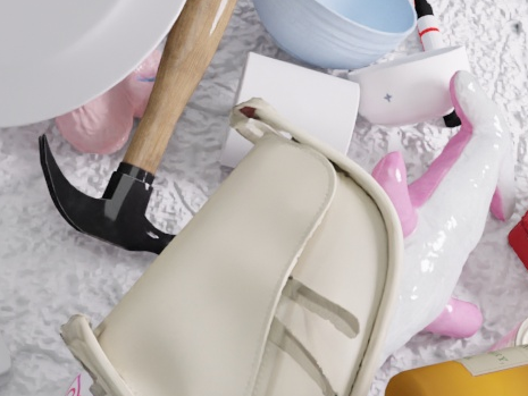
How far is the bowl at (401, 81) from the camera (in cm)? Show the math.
Edge pixels: (359, 99), (470, 69)
Actual span ≈ 9.7 cm
Span in the image = √((470 − 359)² + (99 − 69)²) = 115 px
Focal length ≈ 1040 px
Distance = focal length × actual span ÷ span in the image = 1040 × 9.7 ÷ 115 = 87.7 cm
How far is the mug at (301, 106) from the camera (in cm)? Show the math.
Edge pixels: (235, 100), (354, 129)
Actual span ≈ 9.9 cm
Span in the image = √((354 − 235)² + (129 − 100)²) = 122 px
Distance = focal length × actual span ÷ span in the image = 1040 × 9.9 ÷ 122 = 84.4 cm
